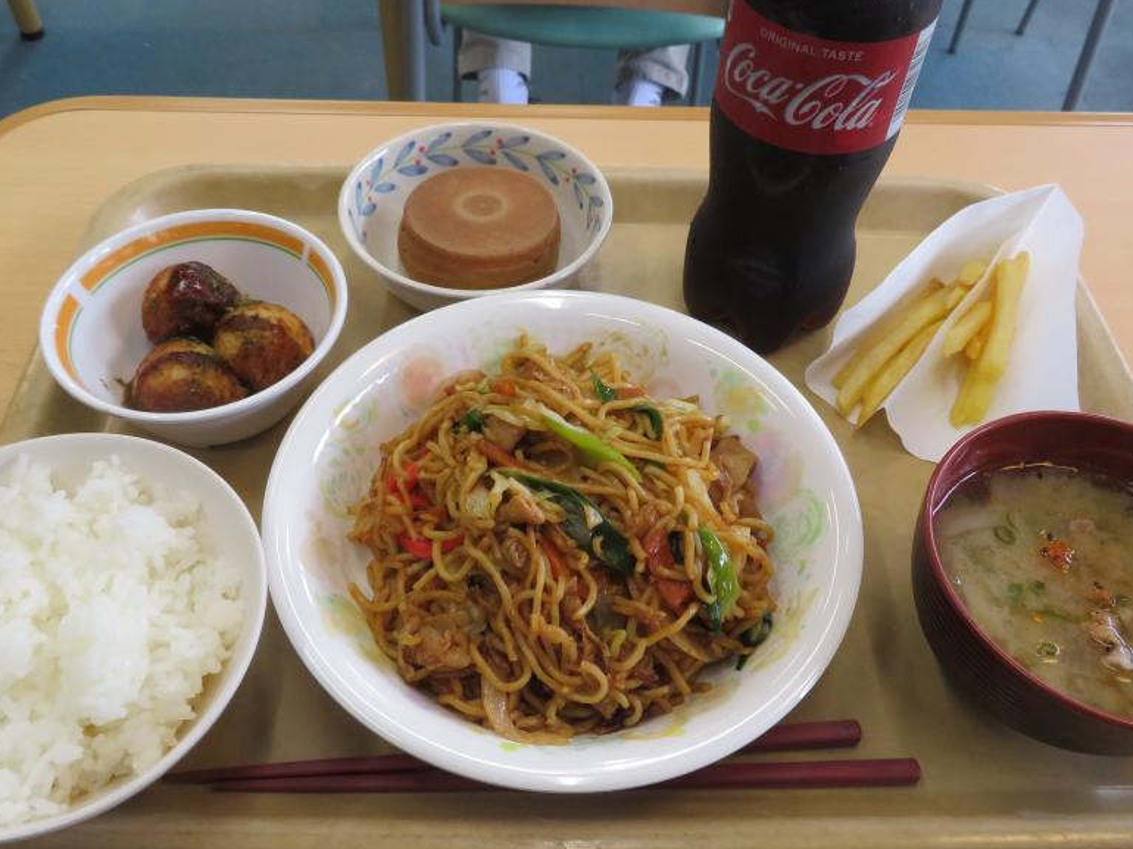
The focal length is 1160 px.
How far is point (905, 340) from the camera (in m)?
0.43
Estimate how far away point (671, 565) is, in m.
0.36
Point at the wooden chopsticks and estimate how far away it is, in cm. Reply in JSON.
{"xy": [699, 779], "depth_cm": 33.4}
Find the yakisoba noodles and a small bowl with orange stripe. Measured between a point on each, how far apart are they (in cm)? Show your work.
Yakisoba noodles: pixel (564, 548), depth ≈ 36.3 cm
Small bowl with orange stripe: pixel (119, 339), depth ≈ 43.5 cm
Gap in the image plane ≈ 18.1 cm
Depth gap = 43.5 − 36.3 = 7.2 cm
Straight-line distance = √(gap in the image plane² + depth gap²) = √(18.1² + 7.2²) = 19.5 cm
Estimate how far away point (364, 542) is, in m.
0.38
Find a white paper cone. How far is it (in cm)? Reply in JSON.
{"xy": [1035, 321], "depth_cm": 43.7}
